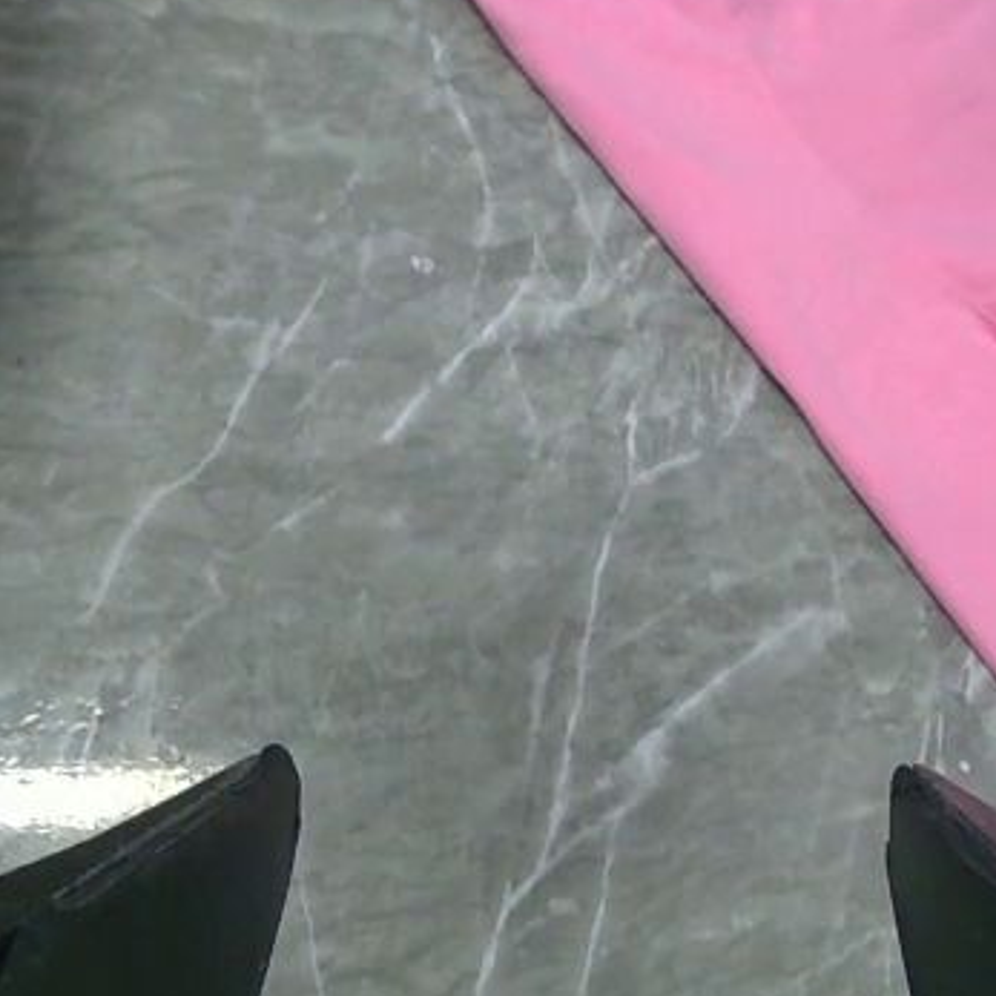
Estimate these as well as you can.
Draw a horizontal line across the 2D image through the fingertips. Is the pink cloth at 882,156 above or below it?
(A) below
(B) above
(B) above
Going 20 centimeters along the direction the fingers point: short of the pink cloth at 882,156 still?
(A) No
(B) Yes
(B) Yes
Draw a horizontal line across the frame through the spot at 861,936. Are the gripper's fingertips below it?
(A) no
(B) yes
(A) no
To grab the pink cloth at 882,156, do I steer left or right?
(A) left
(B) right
(B) right
